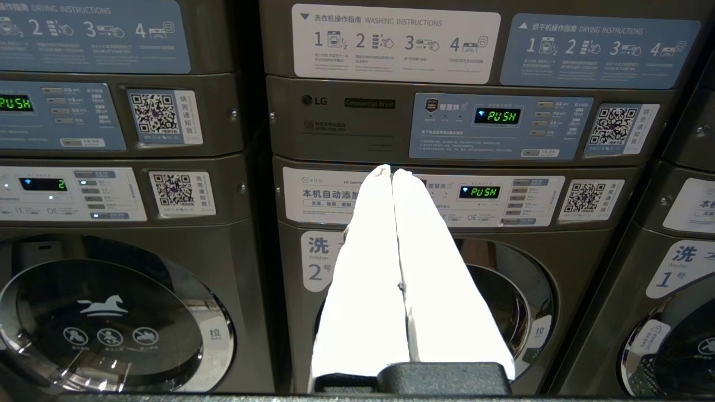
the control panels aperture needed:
0.10m.
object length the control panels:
0.28m.
